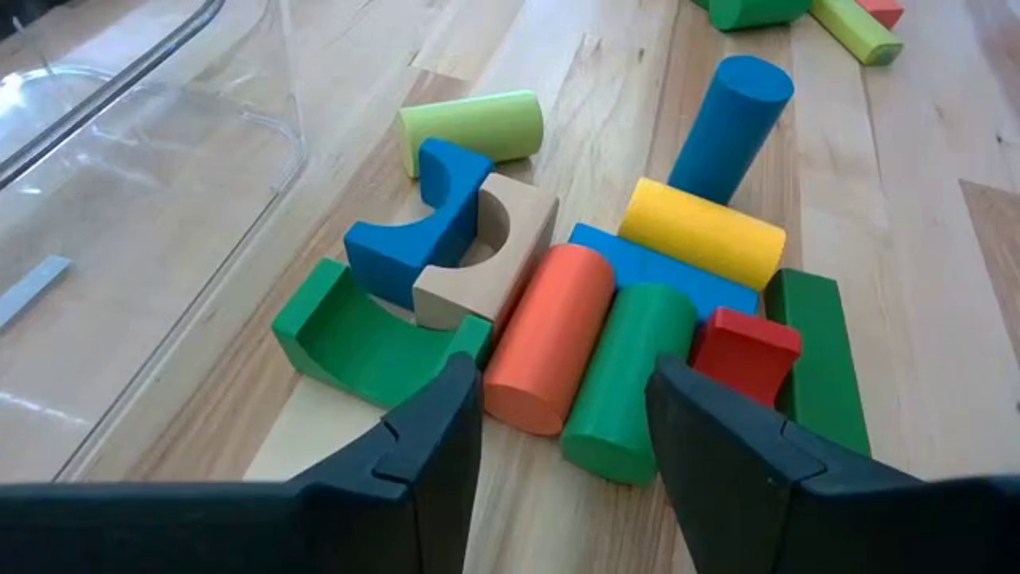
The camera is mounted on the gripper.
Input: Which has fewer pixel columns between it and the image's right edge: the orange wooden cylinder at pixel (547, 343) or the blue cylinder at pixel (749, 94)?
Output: The blue cylinder.
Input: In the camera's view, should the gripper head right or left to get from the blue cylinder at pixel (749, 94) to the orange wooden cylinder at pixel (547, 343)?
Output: Left.
